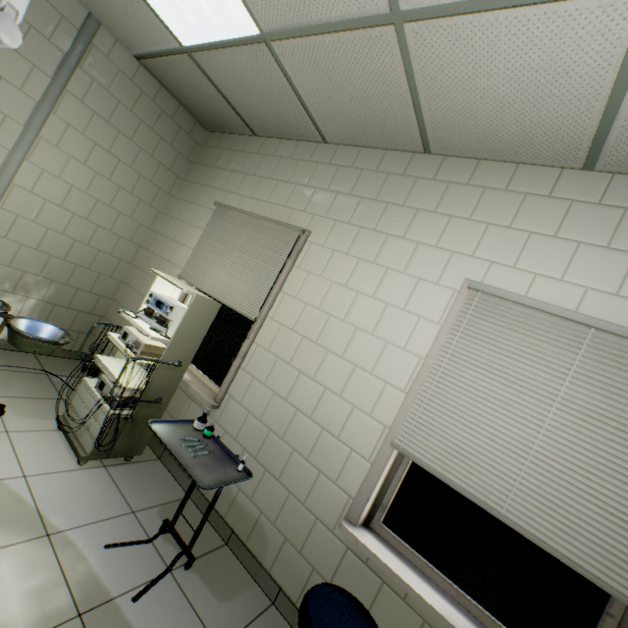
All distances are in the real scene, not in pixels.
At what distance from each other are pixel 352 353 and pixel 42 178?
3393 millimetres

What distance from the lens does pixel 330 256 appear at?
2604 millimetres

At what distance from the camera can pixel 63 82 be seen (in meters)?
2.86

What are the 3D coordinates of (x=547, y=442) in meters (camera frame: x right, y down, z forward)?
(1.19, 0.65, 1.60)

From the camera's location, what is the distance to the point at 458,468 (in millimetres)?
1747

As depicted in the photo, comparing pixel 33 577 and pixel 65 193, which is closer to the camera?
pixel 33 577

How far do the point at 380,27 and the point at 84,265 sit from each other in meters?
3.64

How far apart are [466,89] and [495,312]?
1278mm

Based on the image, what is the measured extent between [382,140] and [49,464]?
11.3ft

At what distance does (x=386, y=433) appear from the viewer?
2016 mm

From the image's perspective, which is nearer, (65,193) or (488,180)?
(488,180)

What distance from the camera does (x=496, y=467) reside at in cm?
167

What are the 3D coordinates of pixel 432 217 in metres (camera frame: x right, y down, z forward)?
(0.86, -0.70, 2.28)

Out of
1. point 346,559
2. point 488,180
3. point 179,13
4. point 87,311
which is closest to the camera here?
point 346,559

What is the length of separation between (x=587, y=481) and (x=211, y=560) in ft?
7.39

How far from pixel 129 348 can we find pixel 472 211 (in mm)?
2737

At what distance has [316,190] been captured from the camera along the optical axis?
2.88 meters

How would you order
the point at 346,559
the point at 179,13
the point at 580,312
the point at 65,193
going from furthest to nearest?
the point at 65,193, the point at 179,13, the point at 346,559, the point at 580,312

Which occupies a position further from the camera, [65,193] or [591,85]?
[65,193]

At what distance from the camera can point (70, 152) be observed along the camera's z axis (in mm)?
3109

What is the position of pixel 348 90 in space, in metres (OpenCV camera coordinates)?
(0.24, -1.57, 2.20)

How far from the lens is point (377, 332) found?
7.32 ft

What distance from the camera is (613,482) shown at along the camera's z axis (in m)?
1.45
